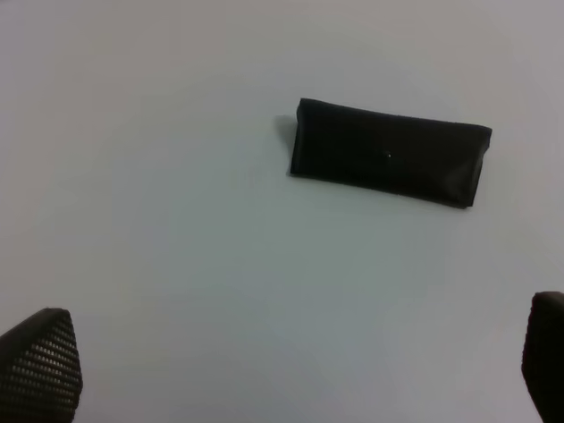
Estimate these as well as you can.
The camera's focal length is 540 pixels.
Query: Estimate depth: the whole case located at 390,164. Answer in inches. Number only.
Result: 18.7
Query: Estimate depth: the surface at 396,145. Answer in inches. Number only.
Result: 18.8
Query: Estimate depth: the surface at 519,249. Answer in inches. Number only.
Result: 17.8
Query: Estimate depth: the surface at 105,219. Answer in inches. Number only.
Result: 18.6
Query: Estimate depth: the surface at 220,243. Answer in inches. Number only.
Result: 18.1
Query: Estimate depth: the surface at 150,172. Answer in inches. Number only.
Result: 19.6
